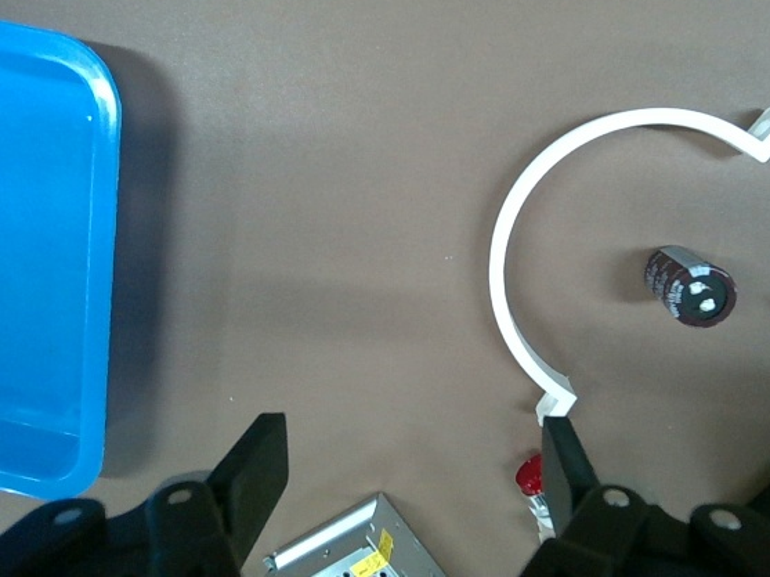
Operator: Which of the blue tray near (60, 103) and the white curved clip sits nearer to my fingertips?
Robot: white curved clip
Operator: fingertips to the capacitor near (696, 289), full move in tool frame pls
(Unit: m) Use signs: + is right and down and forward.
Robot: +0.123, -0.038, +0.082
